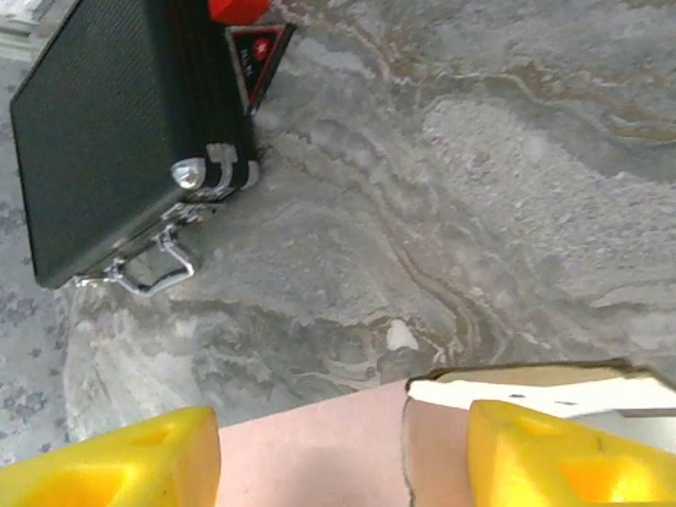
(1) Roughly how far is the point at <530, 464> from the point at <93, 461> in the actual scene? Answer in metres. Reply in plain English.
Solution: As the crow flies, the point at <530, 464> to the point at <93, 461> is 0.055 m.
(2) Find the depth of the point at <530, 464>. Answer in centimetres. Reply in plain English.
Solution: The camera is separated from the point at <530, 464> by 7.1 cm.
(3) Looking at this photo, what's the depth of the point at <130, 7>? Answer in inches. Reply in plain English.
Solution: Along the camera's viewing axis, the point at <130, 7> is 14.9 in out.
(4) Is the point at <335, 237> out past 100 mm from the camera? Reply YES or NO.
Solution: YES.
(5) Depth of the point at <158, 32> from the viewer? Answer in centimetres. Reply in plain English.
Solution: From the lens, the point at <158, 32> is about 36.1 cm away.
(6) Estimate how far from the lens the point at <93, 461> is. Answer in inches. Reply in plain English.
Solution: Along the camera's viewing axis, the point at <93, 461> is 2.9 in out.
